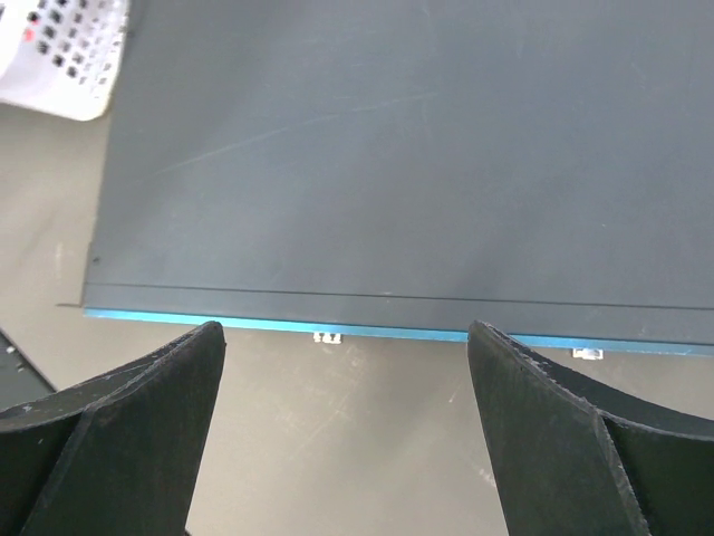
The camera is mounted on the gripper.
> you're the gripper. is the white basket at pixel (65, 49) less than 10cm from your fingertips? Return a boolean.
False
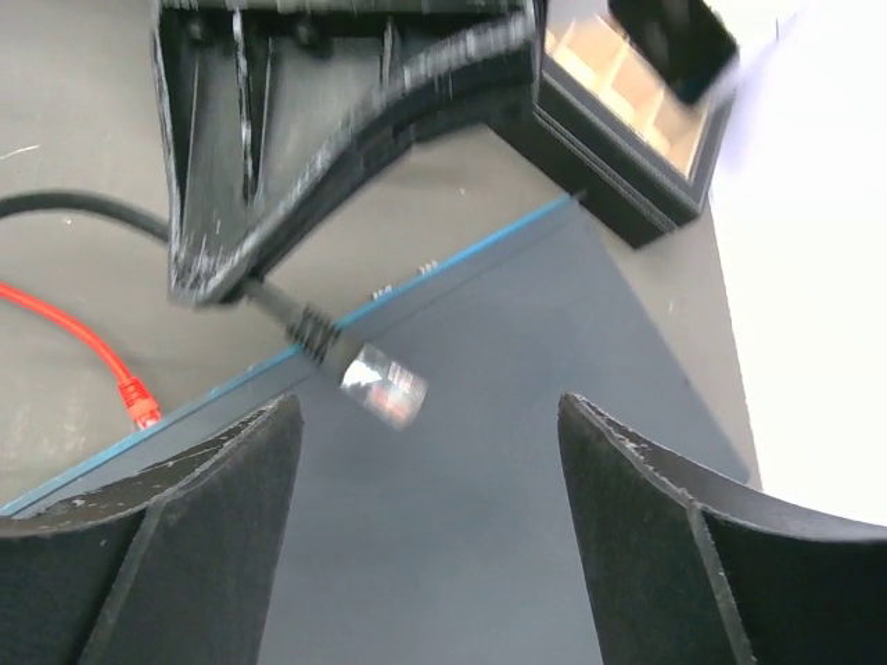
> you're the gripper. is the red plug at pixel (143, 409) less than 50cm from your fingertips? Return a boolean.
True
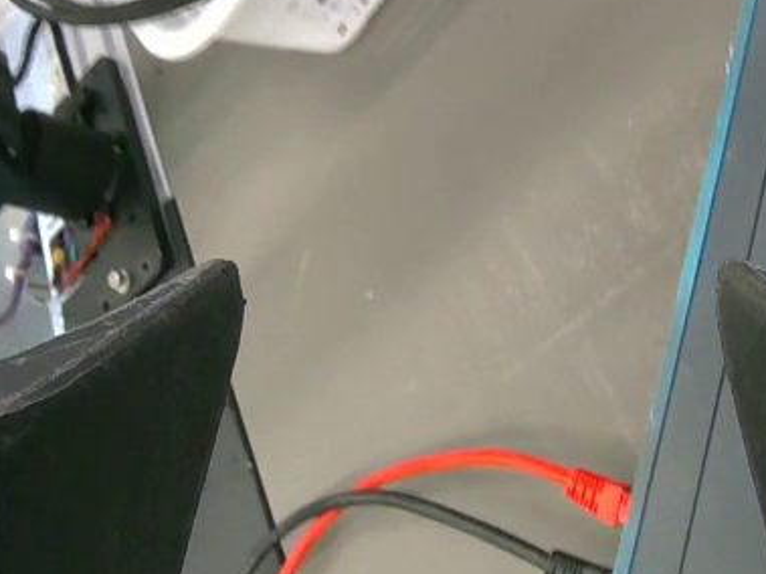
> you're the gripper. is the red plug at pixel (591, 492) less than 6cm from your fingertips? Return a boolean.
False
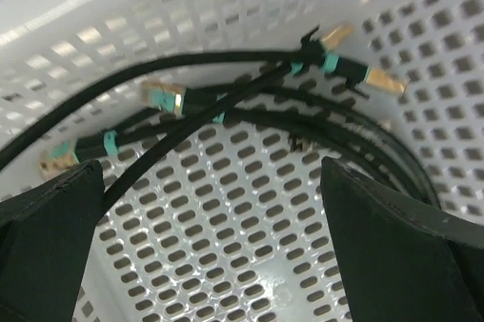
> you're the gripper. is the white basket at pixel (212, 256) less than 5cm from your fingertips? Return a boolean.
False
